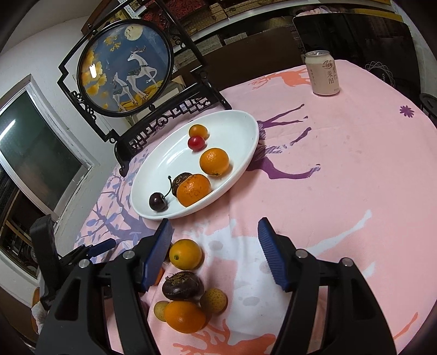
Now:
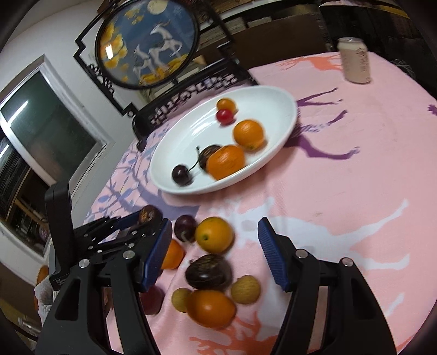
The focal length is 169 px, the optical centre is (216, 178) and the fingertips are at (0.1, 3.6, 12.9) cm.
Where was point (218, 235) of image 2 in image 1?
[187, 254]
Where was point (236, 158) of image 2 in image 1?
[201, 186]
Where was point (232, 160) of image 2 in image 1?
[197, 189]
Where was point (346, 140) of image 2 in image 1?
[308, 158]
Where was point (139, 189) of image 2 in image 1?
[123, 214]
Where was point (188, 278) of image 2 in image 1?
[164, 292]
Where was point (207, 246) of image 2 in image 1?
[179, 265]
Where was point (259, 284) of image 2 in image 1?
[225, 295]
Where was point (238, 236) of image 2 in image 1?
[207, 255]
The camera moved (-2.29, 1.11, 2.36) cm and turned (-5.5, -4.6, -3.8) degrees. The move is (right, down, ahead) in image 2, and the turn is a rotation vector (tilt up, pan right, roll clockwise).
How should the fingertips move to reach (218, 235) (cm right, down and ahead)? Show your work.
In image 1: (187, 254)
Lens distortion: too large to triangulate
Estimated depth ~ 14.0 cm
Right of the camera ~ 0.2 cm
Down from the camera ~ 4.9 cm
Offset = (right, down, depth) - fingertips = (0.2, 4.9, 14.0) - (0.1, 3.6, 12.9) = (0.1, 1.3, 1.1) cm
Between the fingers? maybe
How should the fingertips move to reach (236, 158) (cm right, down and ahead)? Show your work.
In image 1: (201, 186)
Lens distortion: small
Corrected for the turn = (201, 186) rotated by (5.5, 4.6, 3.8) degrees = (215, 169)
Shift in x = 215 - 236 = -21 px
Pixels from centre = 215 - 216 = -1 px
Depth = (focal length * move right - pixels from centre * move ahead) / shift = (169 * (-2.29) - (-1) * 2.36) / (-21) = (-387.01 - (-2.36)) / (-21) = -384.65 / (-21) = 18.3 cm
Right of the camera = (x - centre x) * depth / focal length = (236 - 216) * 18.3 / 169 = 2.2 cm
Down from the camera = (y - centre y) * depth / focal length = (158 - 178) * 18.3 / 169 = -2.2 cm
Offset = (right, down, depth) - fingertips = (2.2, -2.2, 18.3) - (0.1, 3.6, 12.9) = (2.1, -5.8, 5.4) cm
Between the fingers? no
